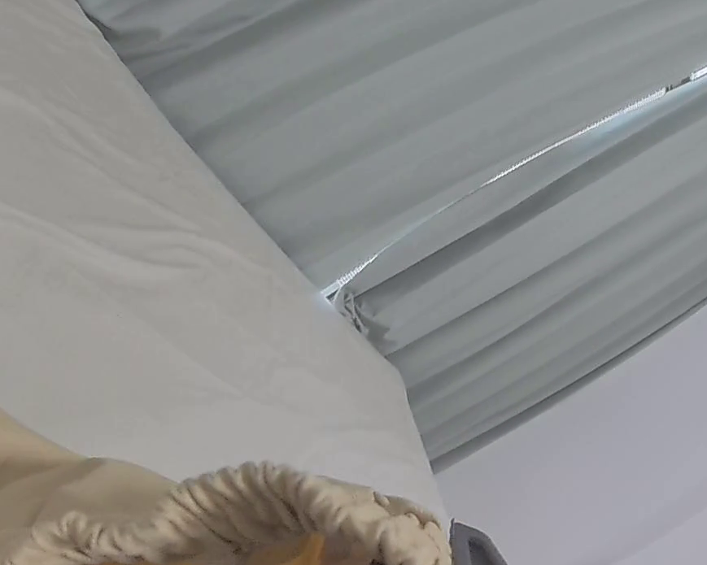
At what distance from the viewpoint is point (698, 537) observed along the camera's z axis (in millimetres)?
1617

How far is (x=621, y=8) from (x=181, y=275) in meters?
1.43

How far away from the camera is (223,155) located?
3.856 feet

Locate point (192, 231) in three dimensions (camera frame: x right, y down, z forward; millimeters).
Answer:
(-333, -107, 863)

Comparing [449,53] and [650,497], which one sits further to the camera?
[650,497]

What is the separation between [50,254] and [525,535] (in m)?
2.15

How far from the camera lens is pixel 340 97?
1120mm

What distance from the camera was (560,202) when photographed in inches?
53.32

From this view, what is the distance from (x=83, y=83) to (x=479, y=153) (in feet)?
3.48

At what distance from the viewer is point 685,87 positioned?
1189 mm

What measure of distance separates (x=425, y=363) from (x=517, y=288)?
511 millimetres

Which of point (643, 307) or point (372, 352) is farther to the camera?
point (643, 307)

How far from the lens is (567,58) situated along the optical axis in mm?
1102

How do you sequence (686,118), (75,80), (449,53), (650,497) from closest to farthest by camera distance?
(75,80) → (449,53) → (686,118) → (650,497)

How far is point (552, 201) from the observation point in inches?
53.69

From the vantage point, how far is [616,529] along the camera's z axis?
5.011ft

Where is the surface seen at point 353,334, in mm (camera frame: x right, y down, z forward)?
(-2, 184, 1504)

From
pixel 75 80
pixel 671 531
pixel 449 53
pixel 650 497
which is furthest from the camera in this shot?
pixel 671 531

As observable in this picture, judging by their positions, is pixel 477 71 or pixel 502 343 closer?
pixel 477 71

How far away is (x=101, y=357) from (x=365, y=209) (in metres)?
0.97

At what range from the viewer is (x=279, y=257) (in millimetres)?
1276

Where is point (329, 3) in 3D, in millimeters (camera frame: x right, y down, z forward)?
(-83, -708, 981)

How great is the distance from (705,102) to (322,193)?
149.6 cm
